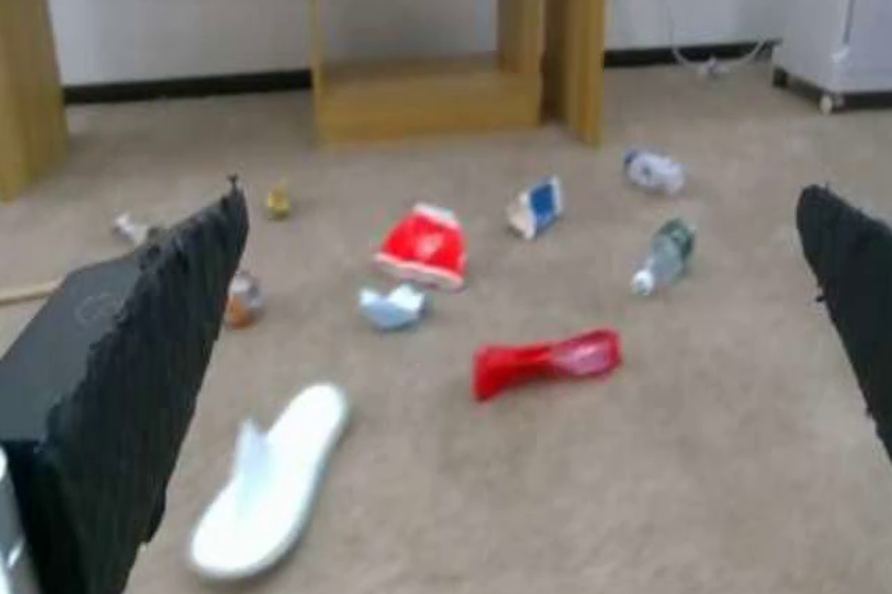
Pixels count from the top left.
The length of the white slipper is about 23.6 centimeters.
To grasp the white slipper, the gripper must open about 8.8 centimeters.
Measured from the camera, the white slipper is 67.7 centimeters away.
